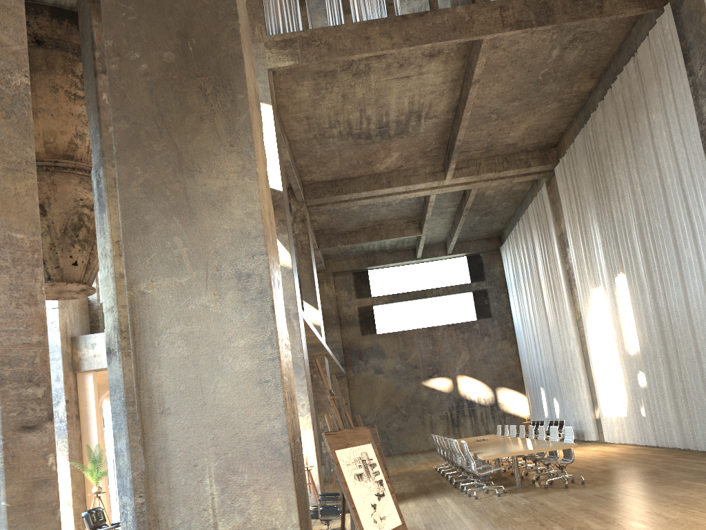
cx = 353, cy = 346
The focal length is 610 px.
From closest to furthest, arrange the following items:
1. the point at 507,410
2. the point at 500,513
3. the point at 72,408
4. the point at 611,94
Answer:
the point at 500,513 < the point at 72,408 < the point at 611,94 < the point at 507,410

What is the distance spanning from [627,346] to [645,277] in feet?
7.38

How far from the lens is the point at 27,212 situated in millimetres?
4018

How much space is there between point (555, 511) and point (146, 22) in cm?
755

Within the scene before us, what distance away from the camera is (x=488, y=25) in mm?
11996

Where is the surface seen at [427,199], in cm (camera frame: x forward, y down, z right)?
(2146, -521, 262)

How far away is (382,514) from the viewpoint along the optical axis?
14.8 feet

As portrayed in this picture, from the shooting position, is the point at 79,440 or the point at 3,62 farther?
the point at 79,440

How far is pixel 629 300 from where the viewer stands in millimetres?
15113

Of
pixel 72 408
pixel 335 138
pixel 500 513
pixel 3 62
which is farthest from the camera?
pixel 335 138

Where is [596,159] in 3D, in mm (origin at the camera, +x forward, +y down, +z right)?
(15902, -4928, 6378)

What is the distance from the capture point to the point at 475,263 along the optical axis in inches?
1122

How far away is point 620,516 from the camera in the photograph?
7549 millimetres

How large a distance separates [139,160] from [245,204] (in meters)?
0.91

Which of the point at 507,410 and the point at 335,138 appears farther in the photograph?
the point at 507,410

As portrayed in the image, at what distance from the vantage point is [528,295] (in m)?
24.3

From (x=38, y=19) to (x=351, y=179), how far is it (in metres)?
13.5

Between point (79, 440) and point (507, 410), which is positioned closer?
point (79, 440)

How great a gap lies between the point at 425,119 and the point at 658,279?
7223 millimetres

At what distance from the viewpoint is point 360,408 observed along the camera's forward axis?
27884 mm

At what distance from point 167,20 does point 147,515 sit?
3.82 m

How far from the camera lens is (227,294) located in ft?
14.8

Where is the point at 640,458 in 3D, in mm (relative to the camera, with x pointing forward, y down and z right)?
(13358, 2457, 6346)
